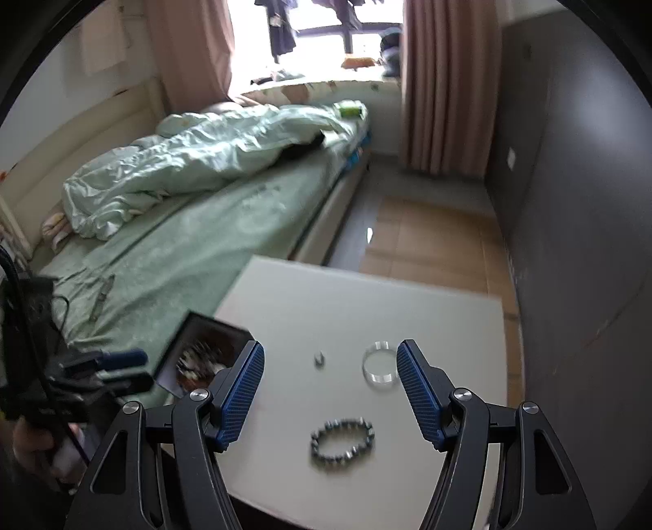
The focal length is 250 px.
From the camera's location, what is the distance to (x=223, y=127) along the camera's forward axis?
3.281 ft

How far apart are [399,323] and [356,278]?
10.4 centimetres

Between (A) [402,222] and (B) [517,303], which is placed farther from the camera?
(A) [402,222]

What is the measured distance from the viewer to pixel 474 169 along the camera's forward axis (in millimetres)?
1349

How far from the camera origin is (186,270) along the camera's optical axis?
1.459ft

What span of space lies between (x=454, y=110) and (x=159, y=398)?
173.5 cm

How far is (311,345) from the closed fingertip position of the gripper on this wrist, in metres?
0.21

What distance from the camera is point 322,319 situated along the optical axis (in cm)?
35.5

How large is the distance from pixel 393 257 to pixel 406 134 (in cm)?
88.0

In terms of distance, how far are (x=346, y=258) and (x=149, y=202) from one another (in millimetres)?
832

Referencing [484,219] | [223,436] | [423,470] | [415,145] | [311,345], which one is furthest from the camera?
[415,145]

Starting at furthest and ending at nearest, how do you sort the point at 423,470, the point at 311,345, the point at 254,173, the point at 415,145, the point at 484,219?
the point at 415,145
the point at 484,219
the point at 254,173
the point at 311,345
the point at 423,470

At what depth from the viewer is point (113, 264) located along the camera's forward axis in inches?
19.61

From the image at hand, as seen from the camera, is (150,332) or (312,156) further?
(312,156)

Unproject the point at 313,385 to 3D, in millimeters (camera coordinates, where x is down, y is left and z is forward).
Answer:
(130, 19, 292)

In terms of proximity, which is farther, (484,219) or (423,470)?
(484,219)

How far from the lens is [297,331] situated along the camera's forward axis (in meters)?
0.34

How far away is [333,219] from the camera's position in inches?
38.09

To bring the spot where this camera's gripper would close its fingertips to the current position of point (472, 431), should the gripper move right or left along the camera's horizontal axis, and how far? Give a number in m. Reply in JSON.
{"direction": "right", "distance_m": 0.041}

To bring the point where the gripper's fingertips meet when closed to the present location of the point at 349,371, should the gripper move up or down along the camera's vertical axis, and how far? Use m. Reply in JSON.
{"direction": "down", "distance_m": 0.077}

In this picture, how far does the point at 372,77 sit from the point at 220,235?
154.7 centimetres

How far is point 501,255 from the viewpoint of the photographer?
99.4 cm

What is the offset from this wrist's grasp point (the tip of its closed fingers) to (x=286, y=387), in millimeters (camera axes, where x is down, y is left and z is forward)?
(98, 55, 163)

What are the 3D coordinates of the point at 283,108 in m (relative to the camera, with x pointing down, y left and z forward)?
(-0.860, 0.231, 1.023)

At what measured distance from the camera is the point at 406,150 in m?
1.42

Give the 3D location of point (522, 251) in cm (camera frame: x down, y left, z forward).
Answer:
(-12.5, -82.0, 83.3)

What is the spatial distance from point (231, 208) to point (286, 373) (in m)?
0.46
